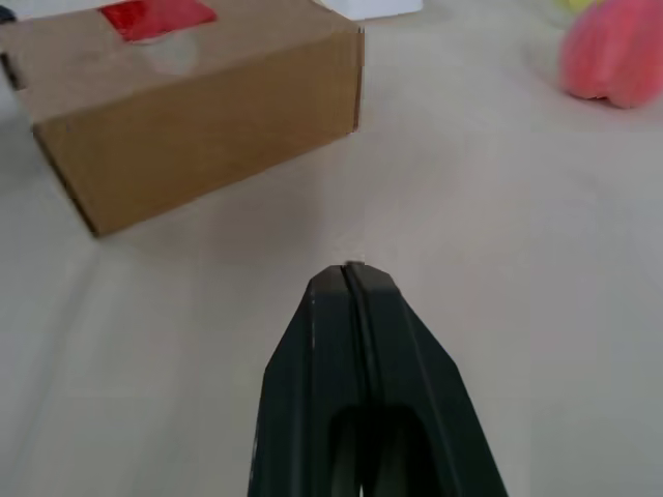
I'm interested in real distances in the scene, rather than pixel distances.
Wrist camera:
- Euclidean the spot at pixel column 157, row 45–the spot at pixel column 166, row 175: 0.063 m
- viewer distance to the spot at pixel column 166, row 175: 0.196 m
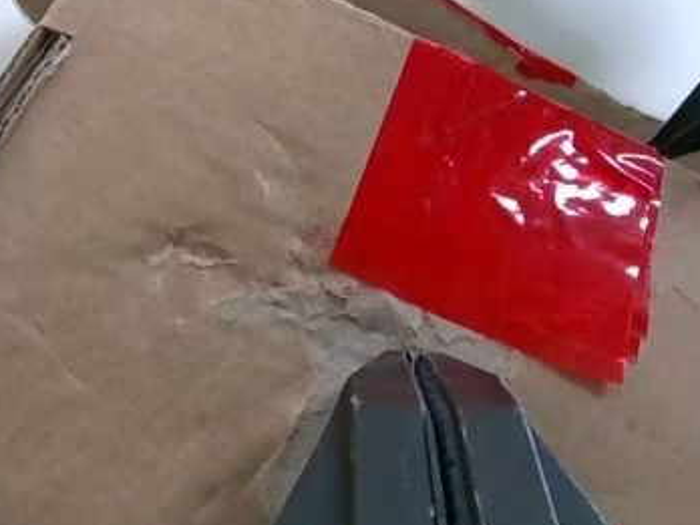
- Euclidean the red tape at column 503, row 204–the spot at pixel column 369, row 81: 0.028 m
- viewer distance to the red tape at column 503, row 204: 0.122 m
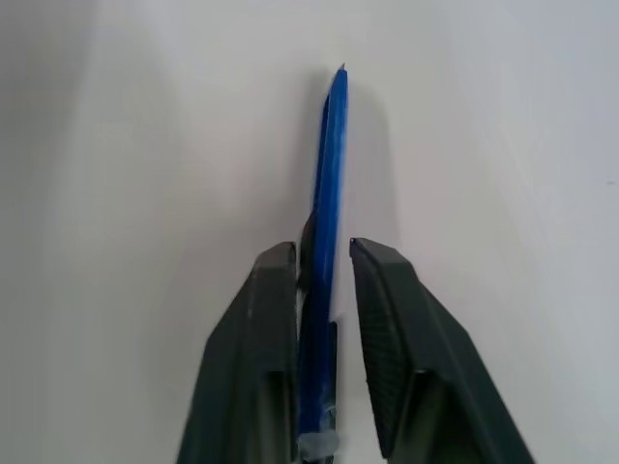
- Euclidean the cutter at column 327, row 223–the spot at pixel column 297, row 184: 0.021 m
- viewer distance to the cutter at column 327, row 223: 0.099 m
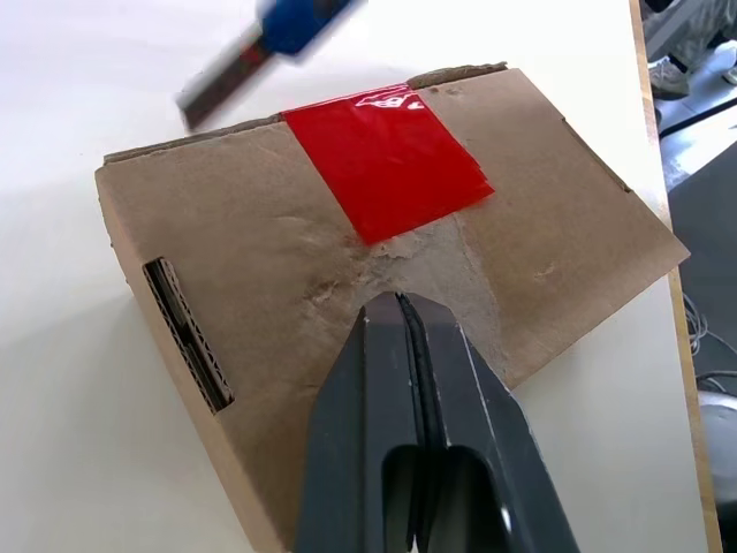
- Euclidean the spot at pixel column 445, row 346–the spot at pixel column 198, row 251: 0.059 m
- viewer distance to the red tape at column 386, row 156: 0.130 m
